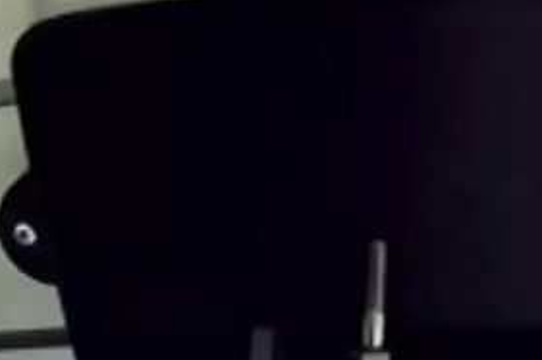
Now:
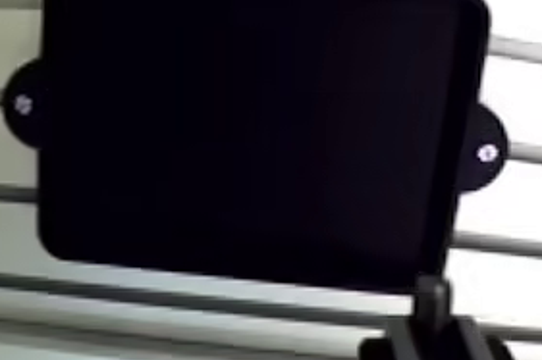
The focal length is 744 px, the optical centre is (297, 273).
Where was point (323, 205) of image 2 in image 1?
[438, 288]
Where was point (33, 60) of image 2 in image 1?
[24, 173]
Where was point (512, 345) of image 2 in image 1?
out of view
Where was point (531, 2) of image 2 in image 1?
out of view
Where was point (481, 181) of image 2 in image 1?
out of view
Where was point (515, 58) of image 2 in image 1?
out of view
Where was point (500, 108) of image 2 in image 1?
out of view
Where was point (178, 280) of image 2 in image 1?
out of view
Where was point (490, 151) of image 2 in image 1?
out of view
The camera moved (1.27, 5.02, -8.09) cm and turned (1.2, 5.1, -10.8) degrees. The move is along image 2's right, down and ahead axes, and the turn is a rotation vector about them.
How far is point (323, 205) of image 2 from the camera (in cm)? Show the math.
In image 1: (438, 288)
Lens distortion: small
Without the rotation = (438, 288) rotated by (-1.2, -5.1, 10.8) degrees = (364, 323)
Shift in y = 323 - 205 = 118 px
Pixels from centre = 323 - 273 = 50 px
Depth = (focal length * move down - pixels from centre * move ahead) / shift = (744 * 5.02 - 50 * (-8.09)) / 118 = (3734.88 - (-404.5)) / 118 = 4139.38 / 118 = 35.1 cm
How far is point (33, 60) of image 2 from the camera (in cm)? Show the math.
In image 1: (24, 173)
Lens distortion: too large to triangulate
Depth: about 32.9 cm
